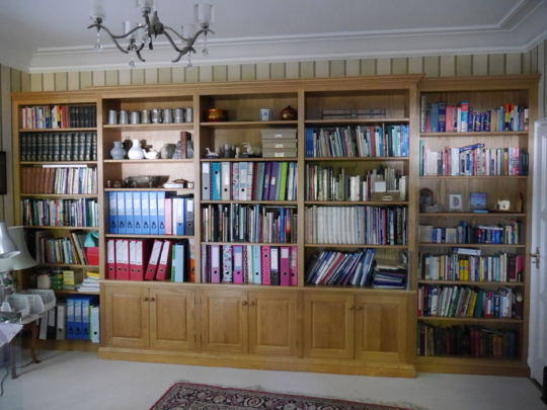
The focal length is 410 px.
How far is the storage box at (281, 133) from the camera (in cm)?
327.9
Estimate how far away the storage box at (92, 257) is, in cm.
364.6
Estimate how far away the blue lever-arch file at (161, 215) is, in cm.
349.0
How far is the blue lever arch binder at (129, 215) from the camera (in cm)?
352.7
